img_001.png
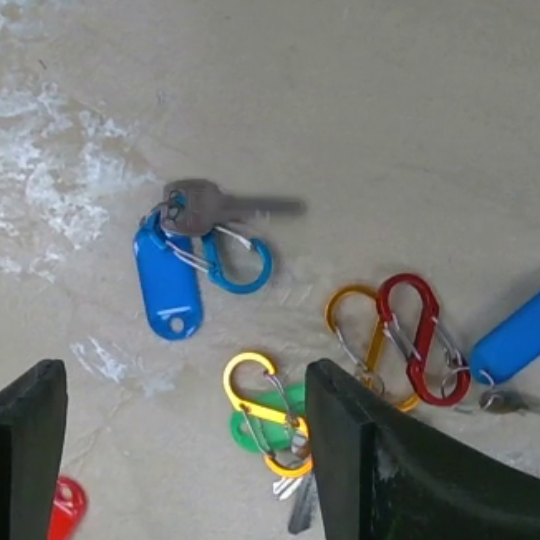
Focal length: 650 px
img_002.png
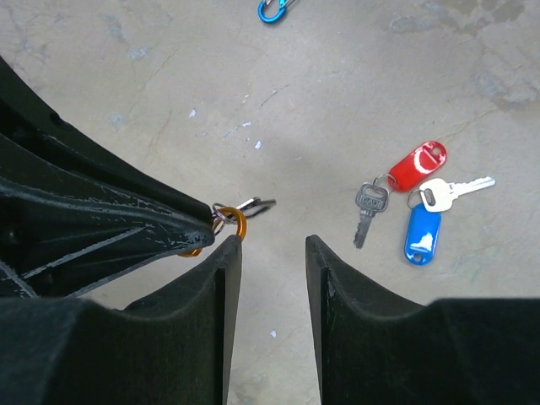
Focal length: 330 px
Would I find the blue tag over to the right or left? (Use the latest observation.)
right
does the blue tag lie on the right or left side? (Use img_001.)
left
